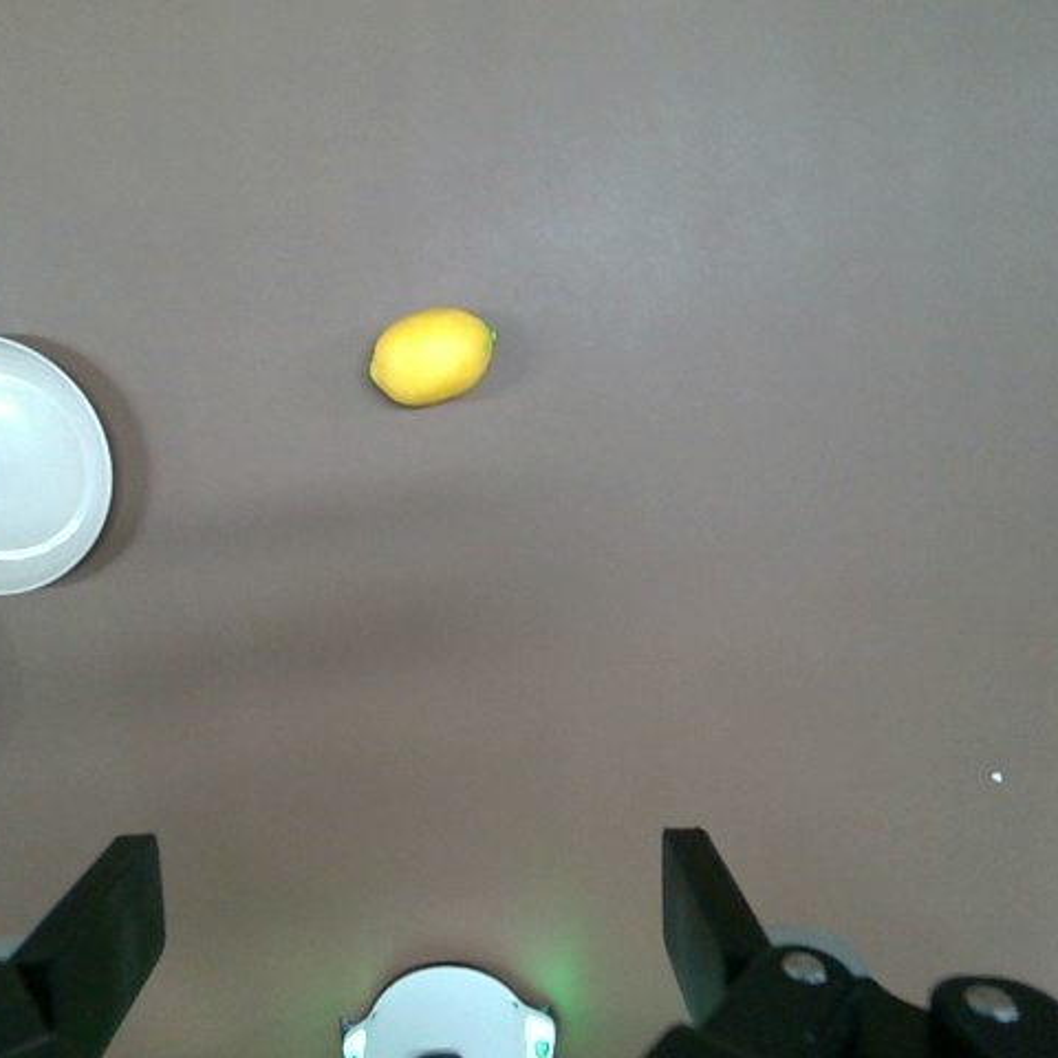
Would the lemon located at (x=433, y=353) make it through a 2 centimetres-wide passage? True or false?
false
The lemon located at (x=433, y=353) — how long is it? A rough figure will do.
about 9 centimetres
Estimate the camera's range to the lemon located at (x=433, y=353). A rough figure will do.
about 58 centimetres
